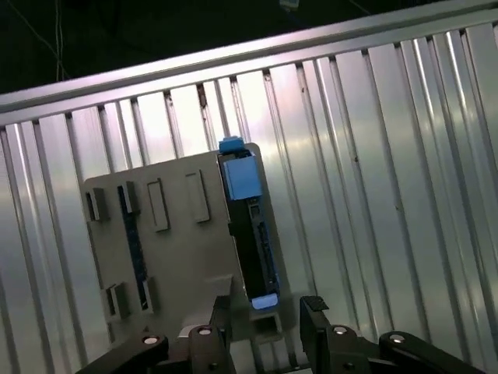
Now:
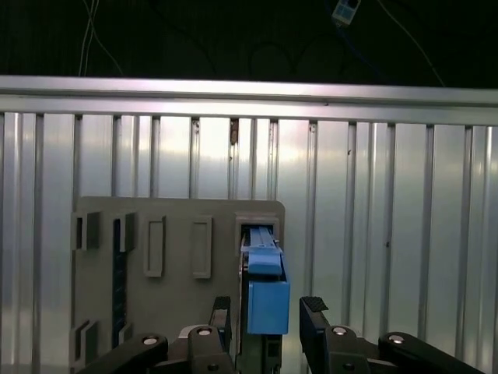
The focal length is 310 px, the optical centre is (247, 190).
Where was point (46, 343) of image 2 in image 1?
[83, 314]
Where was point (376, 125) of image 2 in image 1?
[319, 61]
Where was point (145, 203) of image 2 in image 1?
[140, 171]
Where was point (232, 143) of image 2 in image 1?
[202, 106]
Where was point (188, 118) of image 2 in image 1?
[161, 93]
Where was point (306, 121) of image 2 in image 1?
[260, 72]
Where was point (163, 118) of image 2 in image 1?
[139, 98]
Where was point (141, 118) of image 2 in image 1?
[121, 102]
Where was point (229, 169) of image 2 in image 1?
[205, 128]
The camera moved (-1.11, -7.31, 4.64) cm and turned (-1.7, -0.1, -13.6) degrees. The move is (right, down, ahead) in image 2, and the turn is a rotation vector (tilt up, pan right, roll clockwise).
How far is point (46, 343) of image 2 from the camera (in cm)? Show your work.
In image 1: (83, 314)
Lens distortion: small
With the camera's turn undone = (83, 314) rotated by (1.7, 0.1, 13.6) degrees = (62, 262)
Parallax in y = 262 - 343 = -81 px
Pixels from centre = 262 - 190 = 72 px
Depth = (focal length * move down - pixels from centre * move ahead) / parallax = (310 * (-7.31) - 72 * 4.64) / (-81) = (-2266.1 - 334.08) / (-81) = -2600.18 / (-81) = 32.1 cm
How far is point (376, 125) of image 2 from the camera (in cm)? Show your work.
In image 1: (319, 61)
Lens distortion: small
With the camera's turn undone = (319, 61) rotated by (1.7, 0.1, 13.6) degrees = (350, 71)
Parallax in y = 71 - 125 = -54 px
Pixels from centre = 71 - 190 = -119 px
Depth = (focal length * move down - pixels from centre * move ahead) / parallax = (310 * (-7.31) - (-119) * 4.64) / (-54) = (-2266.1 - (-552.16)) / (-54) = -1713.94 / (-54) = 31.7 cm
